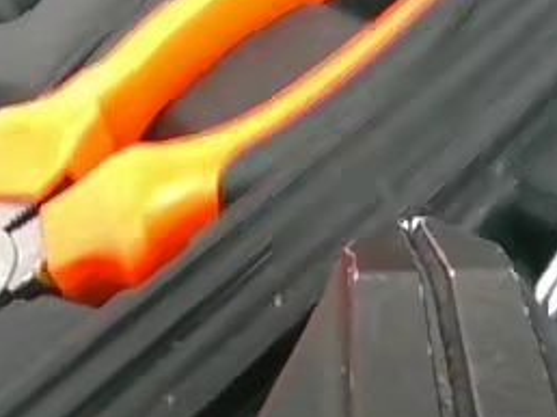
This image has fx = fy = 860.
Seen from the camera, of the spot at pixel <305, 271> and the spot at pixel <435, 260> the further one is the spot at pixel <305, 271>.
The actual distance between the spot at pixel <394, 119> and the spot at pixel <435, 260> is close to 47 millimeters.
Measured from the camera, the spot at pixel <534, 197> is 123 millimeters away.
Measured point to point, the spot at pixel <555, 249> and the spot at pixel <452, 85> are 30 millimeters apart.
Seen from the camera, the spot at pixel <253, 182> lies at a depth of 126 millimeters.
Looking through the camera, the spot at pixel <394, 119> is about 128 millimeters away.
